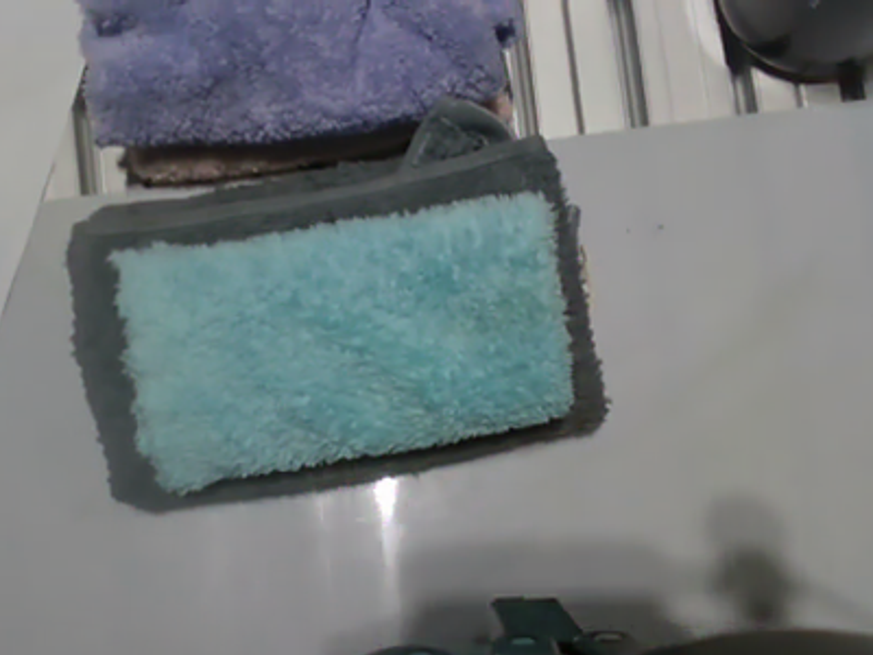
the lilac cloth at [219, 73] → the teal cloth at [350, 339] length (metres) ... 0.110
